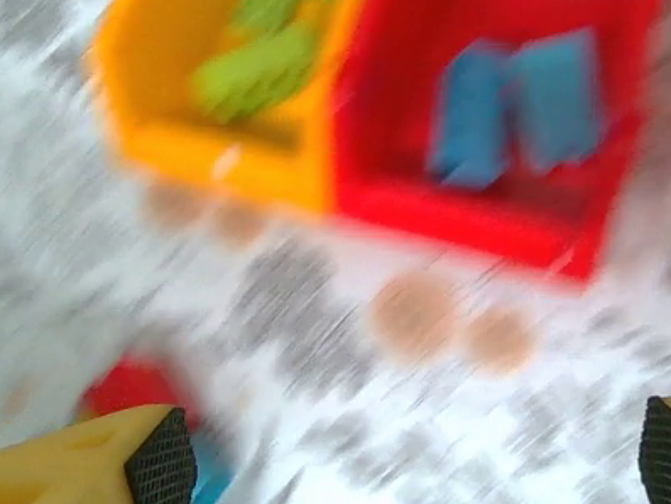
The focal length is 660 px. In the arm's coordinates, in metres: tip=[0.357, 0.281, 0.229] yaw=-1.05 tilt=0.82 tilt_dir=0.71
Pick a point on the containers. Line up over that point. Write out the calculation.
Containers: at (455, 219)
Spot straight below the gripper: (509, 427)
Offset right in the image ≈ -0.015 m
Offset up in the image ≈ 0.084 m
Image right, in the arm's axes = (cos(yaw), sin(yaw)) = (cos(-1.05), sin(-1.05)) = (0.498, -0.867)
Image up, in the arm's axes = (-sin(yaw), cos(yaw)) = (0.867, 0.498)
Move = offset right × image right + offset up × image up = -0.015 × (0.498, -0.867) + 0.084 × (0.867, 0.498) = (0.065, 0.055) m
New position = tip + move = (0.357, 0.281) + (0.065, 0.055) = (0.422, 0.336) m
Length of the move = √(0.065² + 0.055²) = 0.085 m
Lined up already (within 0.02 m)? 0.085 ≥ 0.02, so no
